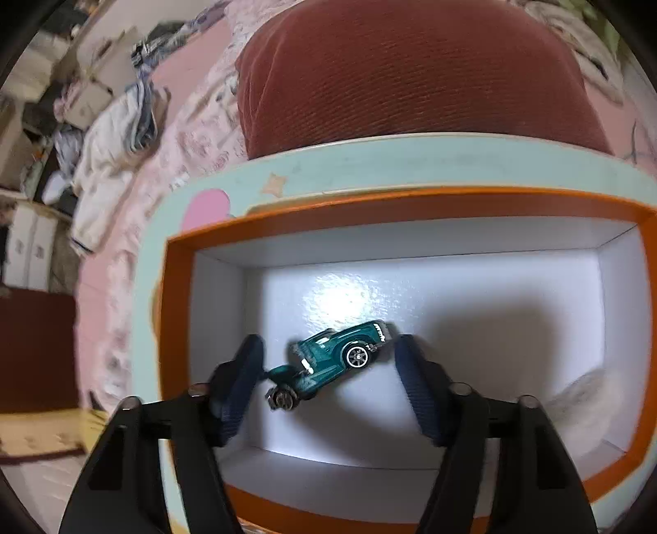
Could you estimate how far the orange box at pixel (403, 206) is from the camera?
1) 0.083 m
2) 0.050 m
1) 0.083 m
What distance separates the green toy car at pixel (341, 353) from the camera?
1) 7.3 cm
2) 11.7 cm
2) 11.7 cm
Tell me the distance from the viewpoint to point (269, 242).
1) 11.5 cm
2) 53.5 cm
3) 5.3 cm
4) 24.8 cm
1) 11.5 cm
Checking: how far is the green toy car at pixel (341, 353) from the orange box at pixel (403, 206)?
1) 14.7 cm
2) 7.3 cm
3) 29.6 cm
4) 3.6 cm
2) 7.3 cm
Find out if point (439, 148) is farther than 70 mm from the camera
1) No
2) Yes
2) Yes
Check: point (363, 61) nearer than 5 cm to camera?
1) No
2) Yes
1) No
